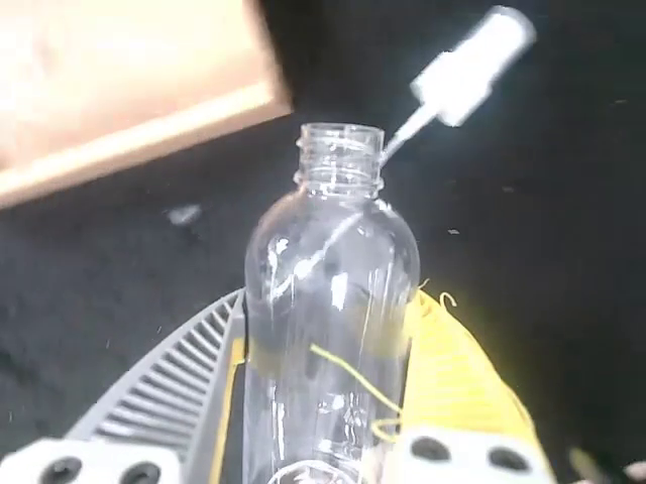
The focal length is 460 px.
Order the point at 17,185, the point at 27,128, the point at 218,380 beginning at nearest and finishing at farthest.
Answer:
the point at 218,380
the point at 17,185
the point at 27,128

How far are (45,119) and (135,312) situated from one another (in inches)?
3.82

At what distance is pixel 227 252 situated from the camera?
212 millimetres

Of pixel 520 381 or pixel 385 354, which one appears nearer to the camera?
pixel 385 354

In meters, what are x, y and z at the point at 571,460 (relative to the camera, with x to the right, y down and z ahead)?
(0.121, 0.105, 0.214)

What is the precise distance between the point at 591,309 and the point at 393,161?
10.8 cm

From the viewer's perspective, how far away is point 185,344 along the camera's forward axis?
0.339 feet

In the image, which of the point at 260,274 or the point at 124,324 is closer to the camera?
the point at 260,274

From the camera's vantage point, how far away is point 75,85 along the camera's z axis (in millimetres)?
204

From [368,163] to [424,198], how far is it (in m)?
0.10

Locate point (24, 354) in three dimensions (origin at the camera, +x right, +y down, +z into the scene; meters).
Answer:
(-0.144, 0.060, 0.231)

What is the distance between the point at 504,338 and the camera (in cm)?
20.7

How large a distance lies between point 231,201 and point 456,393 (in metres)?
0.14

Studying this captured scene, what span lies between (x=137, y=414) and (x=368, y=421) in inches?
2.05

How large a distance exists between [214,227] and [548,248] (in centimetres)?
14.7

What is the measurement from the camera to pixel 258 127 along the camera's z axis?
0.20 metres

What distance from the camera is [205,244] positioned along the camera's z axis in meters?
0.21

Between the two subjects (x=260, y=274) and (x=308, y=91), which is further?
(x=308, y=91)

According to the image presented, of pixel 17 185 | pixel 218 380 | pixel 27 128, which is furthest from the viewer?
pixel 27 128

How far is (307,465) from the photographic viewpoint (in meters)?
0.11

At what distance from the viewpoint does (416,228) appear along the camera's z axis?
202 mm

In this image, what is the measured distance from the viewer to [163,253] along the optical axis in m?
0.21

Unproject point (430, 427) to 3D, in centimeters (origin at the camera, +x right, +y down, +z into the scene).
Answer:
(2.1, 3.3, 8.1)
